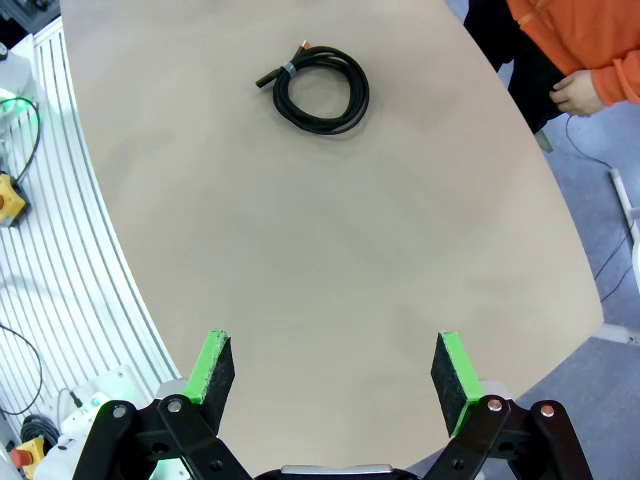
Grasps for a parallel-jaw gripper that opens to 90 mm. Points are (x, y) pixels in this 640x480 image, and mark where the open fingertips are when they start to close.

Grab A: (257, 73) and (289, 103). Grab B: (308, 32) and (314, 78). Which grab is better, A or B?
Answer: B

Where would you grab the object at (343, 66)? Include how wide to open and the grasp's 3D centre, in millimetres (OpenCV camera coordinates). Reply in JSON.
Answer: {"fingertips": [[249, 86], [297, 89]], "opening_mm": 64, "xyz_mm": [-64, -210, 449]}

